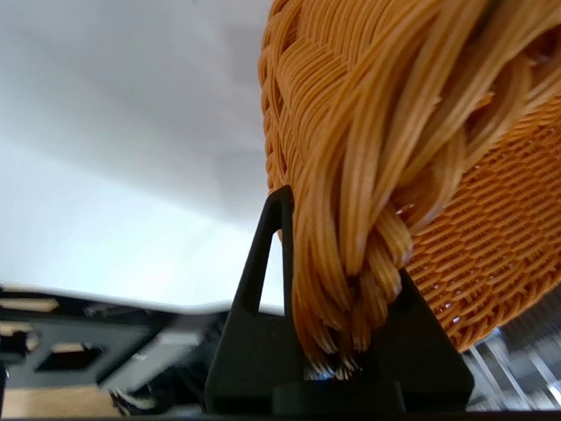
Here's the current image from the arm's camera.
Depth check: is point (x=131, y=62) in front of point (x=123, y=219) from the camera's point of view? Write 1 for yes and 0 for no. 1
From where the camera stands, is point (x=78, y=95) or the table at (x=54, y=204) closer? That's point (x=78, y=95).
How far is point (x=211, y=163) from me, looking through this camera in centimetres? Depth: 24.0 cm.
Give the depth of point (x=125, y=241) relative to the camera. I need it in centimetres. 26.8 cm.
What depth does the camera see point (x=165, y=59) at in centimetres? Close to 18.1 cm.
